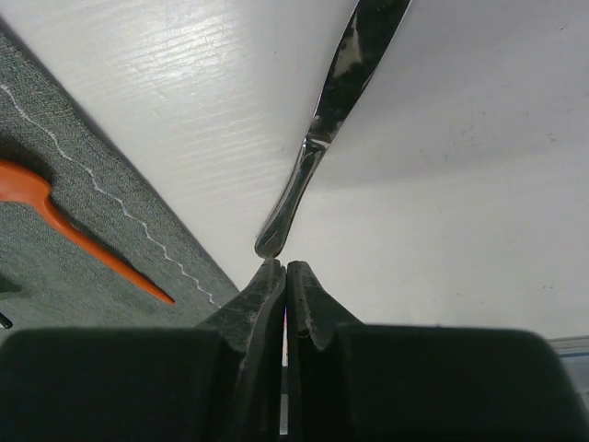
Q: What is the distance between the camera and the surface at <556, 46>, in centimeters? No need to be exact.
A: 12 centimeters
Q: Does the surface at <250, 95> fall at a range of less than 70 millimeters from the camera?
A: No
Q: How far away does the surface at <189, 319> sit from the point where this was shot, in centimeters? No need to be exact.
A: 31 centimeters
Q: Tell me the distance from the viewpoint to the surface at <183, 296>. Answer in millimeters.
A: 275 millimeters
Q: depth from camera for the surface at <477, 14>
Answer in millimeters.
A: 115 millimeters
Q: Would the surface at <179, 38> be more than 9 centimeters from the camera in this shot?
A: Yes
